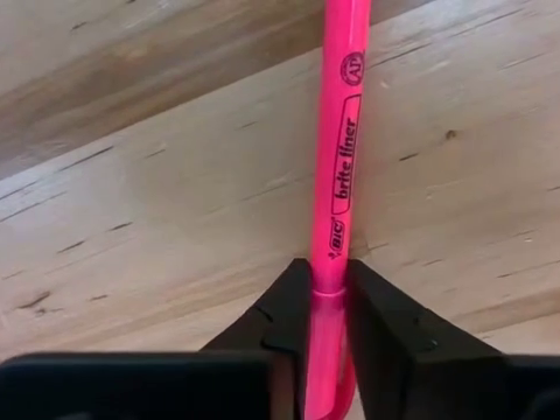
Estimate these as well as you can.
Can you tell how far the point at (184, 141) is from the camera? 9.7 cm
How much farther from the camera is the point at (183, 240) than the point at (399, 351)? 4.6 cm
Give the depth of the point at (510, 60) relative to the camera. 8.5 cm
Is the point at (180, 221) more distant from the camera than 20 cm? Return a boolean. false
